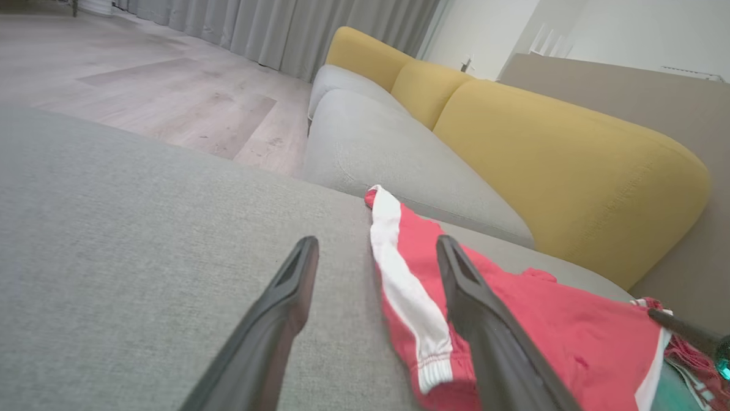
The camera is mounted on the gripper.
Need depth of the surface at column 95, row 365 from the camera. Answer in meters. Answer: 0.131 m
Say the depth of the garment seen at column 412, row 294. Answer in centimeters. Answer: 20.4 cm
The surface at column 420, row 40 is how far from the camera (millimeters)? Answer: 3366 mm
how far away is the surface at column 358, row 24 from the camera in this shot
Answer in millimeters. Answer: 3214 mm
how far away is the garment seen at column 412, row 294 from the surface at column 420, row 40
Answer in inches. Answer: 146.7 in
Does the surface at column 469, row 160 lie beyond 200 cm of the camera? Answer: nope
